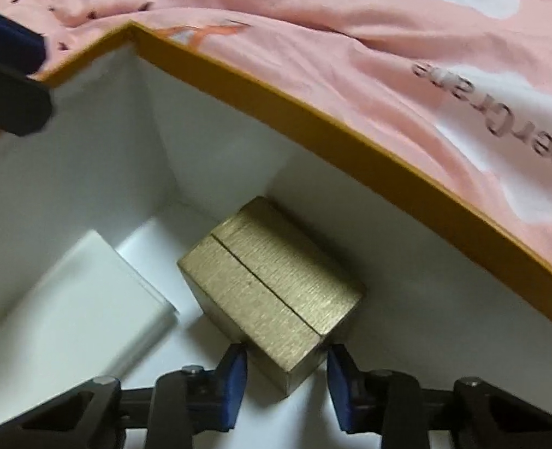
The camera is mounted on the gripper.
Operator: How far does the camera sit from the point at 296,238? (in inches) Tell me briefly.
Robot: Maybe 5.7 inches.
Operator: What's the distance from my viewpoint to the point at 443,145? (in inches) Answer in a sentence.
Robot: I'd say 10.3 inches.
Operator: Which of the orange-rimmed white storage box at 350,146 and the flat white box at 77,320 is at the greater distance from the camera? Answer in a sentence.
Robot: The flat white box is the more distant one.
